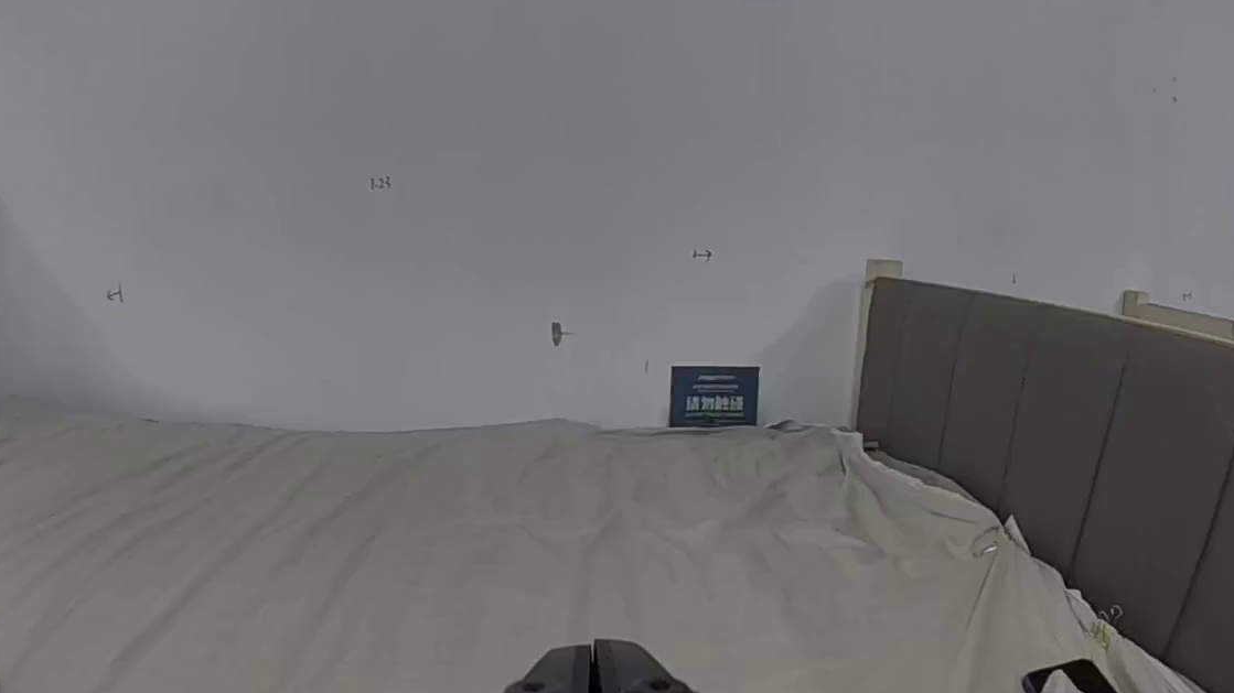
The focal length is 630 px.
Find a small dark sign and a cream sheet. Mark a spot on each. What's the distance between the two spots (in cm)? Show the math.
Small dark sign: at (710, 397), depth ≈ 122.1 cm
Cream sheet: at (218, 626), depth ≈ 48.5 cm
Gap across the image ≈ 60.1 cm
Depth gap = 122.1 - 48.5 = 73.6 cm
Straight-line distance = √(gap across the image² + depth gap²) = √(60.1² + 73.6²) = 95.0 cm
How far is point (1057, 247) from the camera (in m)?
1.199
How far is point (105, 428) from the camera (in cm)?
98.9
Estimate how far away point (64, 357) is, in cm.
110.4
